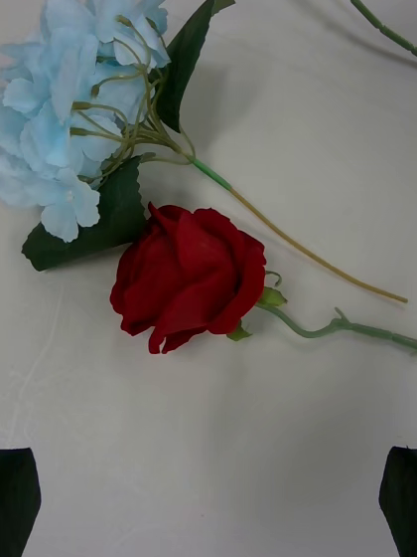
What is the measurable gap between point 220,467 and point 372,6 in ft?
1.253

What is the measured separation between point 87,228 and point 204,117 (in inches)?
4.98

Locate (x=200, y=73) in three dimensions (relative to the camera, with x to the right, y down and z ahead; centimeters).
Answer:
(-0.6, -15.5, 28.7)

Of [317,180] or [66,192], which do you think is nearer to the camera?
[66,192]

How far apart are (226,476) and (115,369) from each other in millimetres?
91

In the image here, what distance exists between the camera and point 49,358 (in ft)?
0.763

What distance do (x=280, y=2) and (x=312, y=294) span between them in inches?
9.64

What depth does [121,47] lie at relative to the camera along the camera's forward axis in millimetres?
207

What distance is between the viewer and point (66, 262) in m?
0.235

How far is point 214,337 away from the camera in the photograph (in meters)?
0.247

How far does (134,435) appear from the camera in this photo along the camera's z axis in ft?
0.753

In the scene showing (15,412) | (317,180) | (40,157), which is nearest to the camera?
(40,157)

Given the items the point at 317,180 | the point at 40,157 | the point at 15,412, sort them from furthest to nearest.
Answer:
the point at 317,180 > the point at 15,412 > the point at 40,157

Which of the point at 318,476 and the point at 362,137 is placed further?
the point at 362,137

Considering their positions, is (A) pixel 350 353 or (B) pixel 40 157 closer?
(B) pixel 40 157

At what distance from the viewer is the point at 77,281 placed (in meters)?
0.244

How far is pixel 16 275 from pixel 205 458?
0.521ft

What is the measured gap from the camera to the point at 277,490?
0.763 ft

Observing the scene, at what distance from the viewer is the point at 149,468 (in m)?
0.227

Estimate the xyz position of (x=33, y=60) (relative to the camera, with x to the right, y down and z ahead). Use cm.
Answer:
(-8.3, -10.4, 18.1)

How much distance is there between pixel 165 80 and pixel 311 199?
12.6 centimetres

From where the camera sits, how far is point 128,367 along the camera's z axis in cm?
23.7

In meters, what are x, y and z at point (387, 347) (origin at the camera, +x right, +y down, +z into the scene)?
(0.120, 0.046, 0.259)
